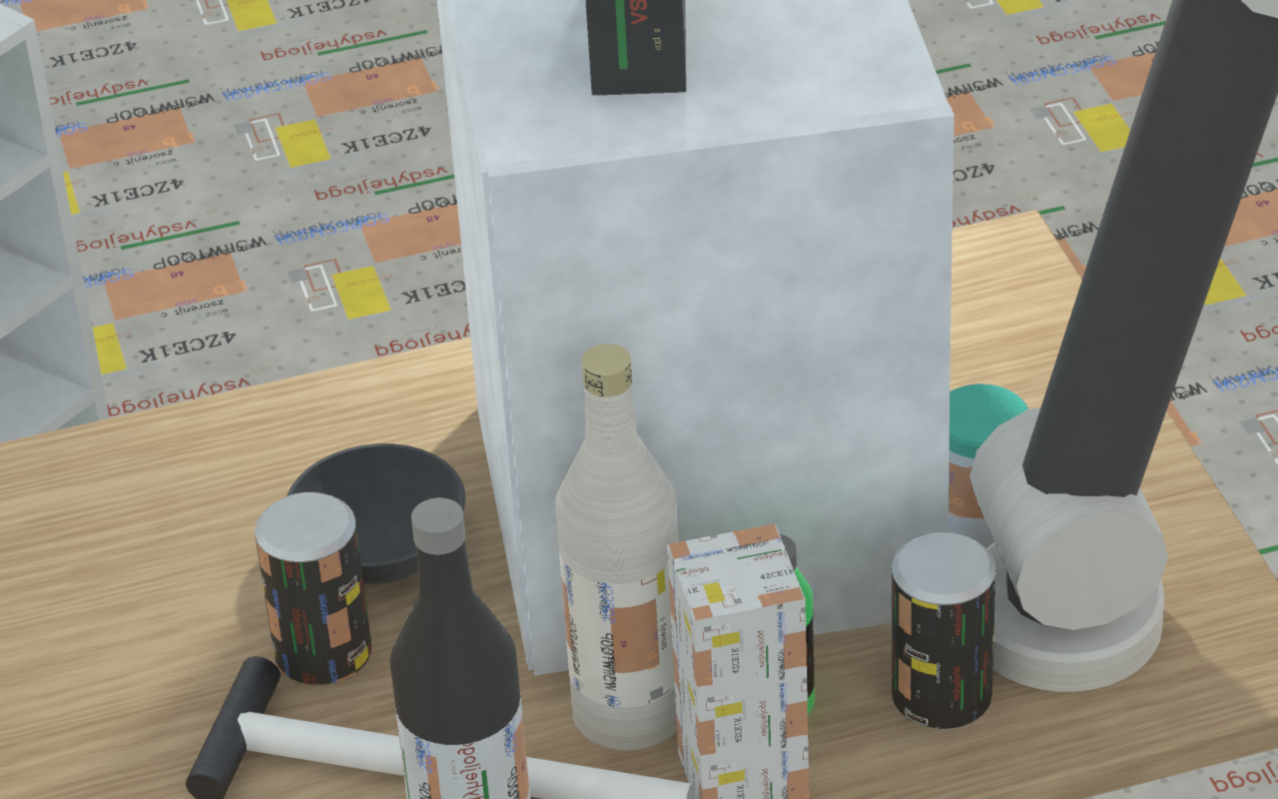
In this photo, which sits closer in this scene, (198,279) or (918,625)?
(918,625)

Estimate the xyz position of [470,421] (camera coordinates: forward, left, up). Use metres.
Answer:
(2.558, 0.122, -0.016)

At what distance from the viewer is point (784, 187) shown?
212.7cm

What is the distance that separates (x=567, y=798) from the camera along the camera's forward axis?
225.4 centimetres

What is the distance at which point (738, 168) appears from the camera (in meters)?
2.113

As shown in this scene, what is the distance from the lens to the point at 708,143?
2103mm

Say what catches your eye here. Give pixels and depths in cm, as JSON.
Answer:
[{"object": "hammer", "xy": [368, 749], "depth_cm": 228.0}]

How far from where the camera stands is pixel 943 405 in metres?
2.261

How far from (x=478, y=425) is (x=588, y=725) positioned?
1.081ft

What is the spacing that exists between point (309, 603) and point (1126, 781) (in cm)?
54.5

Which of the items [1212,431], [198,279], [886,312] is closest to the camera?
[886,312]

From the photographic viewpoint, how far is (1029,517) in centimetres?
225.6

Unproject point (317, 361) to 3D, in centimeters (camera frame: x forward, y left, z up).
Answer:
(386.2, 35.3, 4.2)

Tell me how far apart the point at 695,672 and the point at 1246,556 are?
46.3 cm

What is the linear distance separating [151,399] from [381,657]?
1502mm

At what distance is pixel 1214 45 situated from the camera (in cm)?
204.5

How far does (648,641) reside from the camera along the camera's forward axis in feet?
7.354

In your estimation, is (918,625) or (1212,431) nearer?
(918,625)
